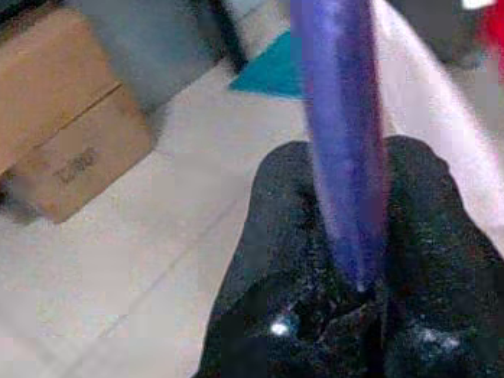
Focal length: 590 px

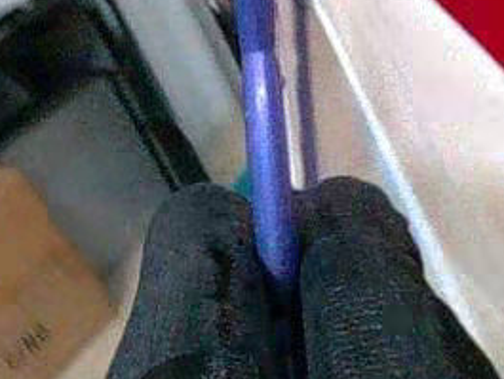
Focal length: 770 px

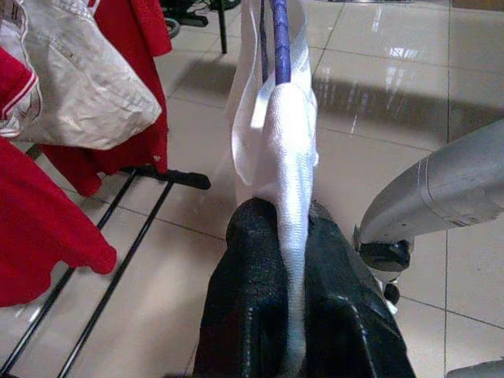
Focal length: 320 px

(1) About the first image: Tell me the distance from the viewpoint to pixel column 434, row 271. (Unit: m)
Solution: about 0.061 m
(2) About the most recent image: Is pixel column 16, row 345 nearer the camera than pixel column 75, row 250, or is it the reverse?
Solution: pixel column 75, row 250
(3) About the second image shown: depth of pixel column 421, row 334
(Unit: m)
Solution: about 0.067 m
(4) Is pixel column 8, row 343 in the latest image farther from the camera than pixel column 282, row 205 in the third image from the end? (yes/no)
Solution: yes
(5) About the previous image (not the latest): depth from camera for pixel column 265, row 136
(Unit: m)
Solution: about 0.083 m
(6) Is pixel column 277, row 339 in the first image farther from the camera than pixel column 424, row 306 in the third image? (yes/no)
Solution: no
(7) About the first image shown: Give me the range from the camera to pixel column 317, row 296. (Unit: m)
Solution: about 0.062 m
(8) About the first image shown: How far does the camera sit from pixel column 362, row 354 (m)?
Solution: about 0.064 m
